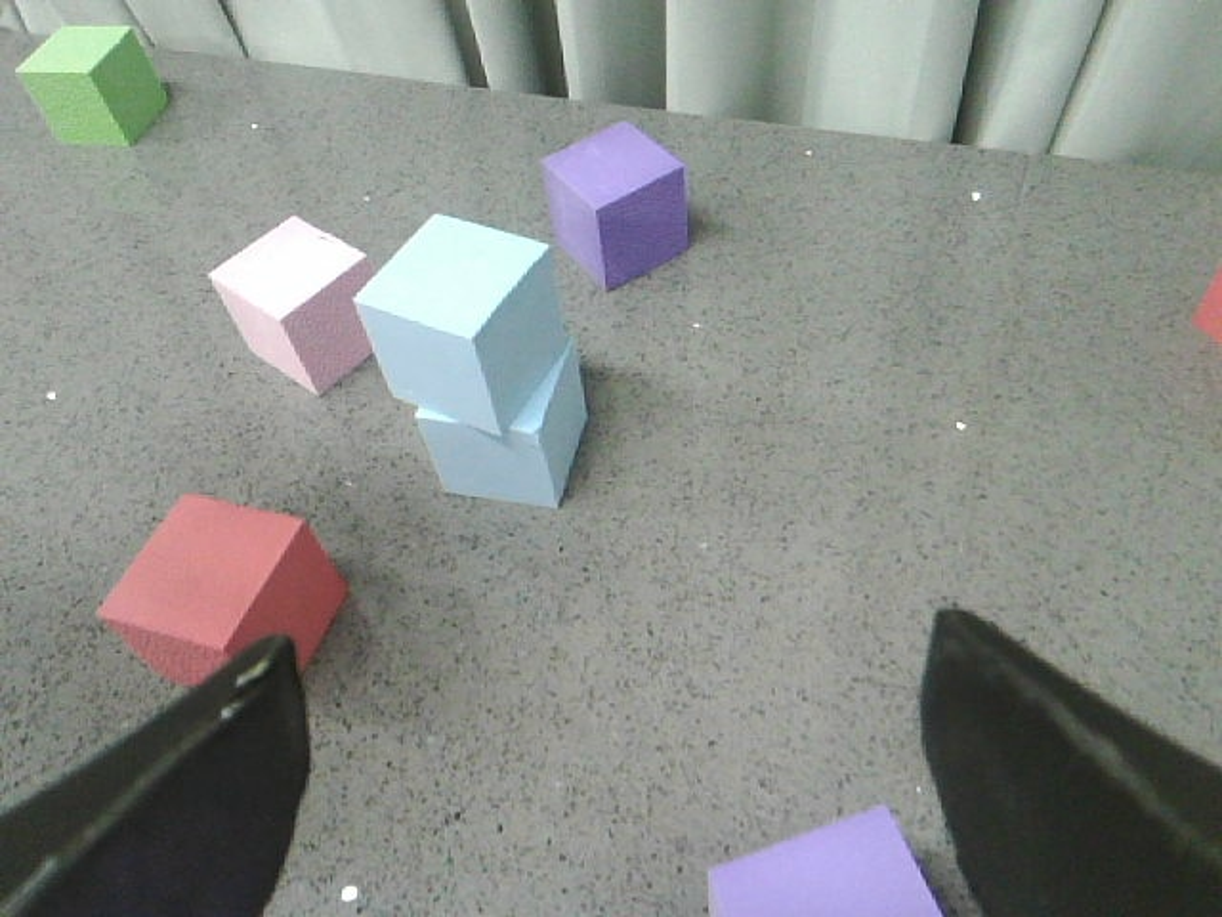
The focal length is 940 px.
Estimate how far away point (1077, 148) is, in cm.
58.7
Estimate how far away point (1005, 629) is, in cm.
39.6
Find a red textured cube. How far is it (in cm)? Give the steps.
Pixel: (226, 574)
Endpoints: (171, 679), (288, 516)
Size in the image = √((288 - 171)² + (679 - 516)²) = 201 px
Actual size ≈ 8.8 cm
Depth = focal length · actual size / size in the image = 940 · 8.8 / 201 = 41.2 cm
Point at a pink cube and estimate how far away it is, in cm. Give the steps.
Pixel: (287, 287)
Endpoints: (262, 237), (353, 367)
Size in the image = √((353 - 262)² + (367 - 237)²) = 159 px
Actual size ≈ 8.3 cm
Depth = focal length · actual size / size in the image = 940 · 8.3 / 159 = 49.1 cm
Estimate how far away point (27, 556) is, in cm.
46.9
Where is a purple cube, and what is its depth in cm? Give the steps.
Pixel: (617, 186)
Endpoints: (588, 138), (652, 267)
Size in the image = √((652 - 588)² + (267 - 138)²) = 144 px
Actual size ≈ 8.1 cm
Depth = focal length · actual size / size in the image = 940 · 8.1 / 144 = 52.9 cm
